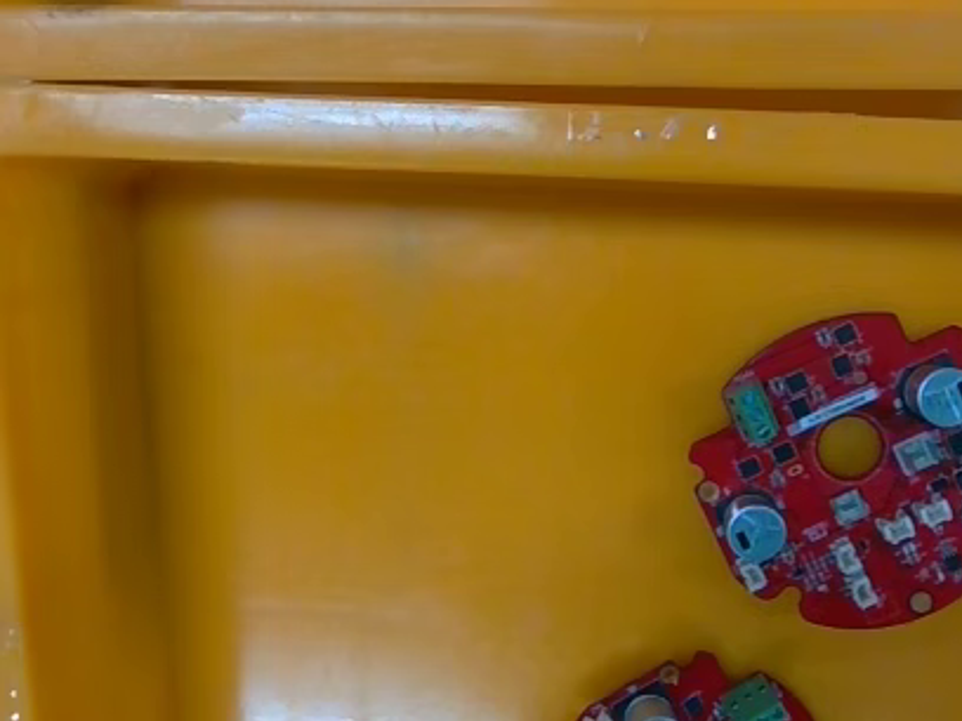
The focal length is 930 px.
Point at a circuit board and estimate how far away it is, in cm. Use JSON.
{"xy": [930, 519], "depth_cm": 26.2}
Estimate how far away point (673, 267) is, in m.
0.263
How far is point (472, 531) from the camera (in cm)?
28.4
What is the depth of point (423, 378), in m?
0.274
